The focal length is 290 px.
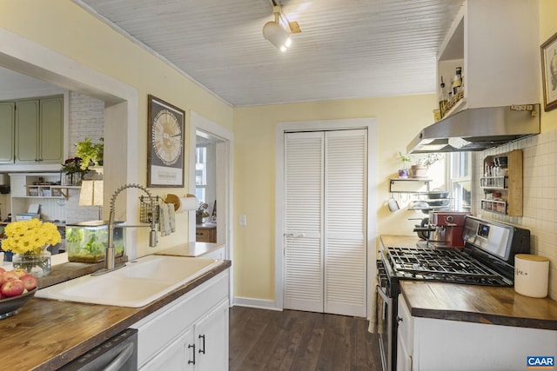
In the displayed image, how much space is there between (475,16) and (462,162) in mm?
1604

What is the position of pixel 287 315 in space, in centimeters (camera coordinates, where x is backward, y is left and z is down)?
(-326, -10, 146)

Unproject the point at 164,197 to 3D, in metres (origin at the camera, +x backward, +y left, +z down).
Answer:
(-2.27, 0.89, 0.09)

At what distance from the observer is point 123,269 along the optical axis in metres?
1.69

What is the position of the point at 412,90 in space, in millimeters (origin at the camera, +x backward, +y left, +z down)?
(-2994, -1369, -972)

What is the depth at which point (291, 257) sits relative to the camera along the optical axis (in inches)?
135

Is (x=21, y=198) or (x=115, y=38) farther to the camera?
(x=21, y=198)

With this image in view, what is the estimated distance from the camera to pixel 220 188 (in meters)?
3.54

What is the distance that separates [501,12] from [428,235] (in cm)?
159

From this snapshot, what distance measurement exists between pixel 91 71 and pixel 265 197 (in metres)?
2.22

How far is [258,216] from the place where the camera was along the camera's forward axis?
353 cm

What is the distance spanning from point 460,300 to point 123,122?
2120 millimetres

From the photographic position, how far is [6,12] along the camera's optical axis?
1.24 m

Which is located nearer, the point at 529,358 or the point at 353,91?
the point at 529,358

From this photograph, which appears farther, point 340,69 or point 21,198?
point 21,198

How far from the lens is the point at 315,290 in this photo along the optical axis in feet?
11.0

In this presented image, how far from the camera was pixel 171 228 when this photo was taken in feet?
6.40

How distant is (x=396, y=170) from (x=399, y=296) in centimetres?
181

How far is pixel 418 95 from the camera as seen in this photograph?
10.1 feet

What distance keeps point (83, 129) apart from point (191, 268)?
8.51ft

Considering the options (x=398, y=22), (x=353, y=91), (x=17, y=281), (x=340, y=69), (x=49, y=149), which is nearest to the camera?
(x=17, y=281)

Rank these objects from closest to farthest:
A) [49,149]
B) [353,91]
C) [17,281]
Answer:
[17,281] < [353,91] < [49,149]

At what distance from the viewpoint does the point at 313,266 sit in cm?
336
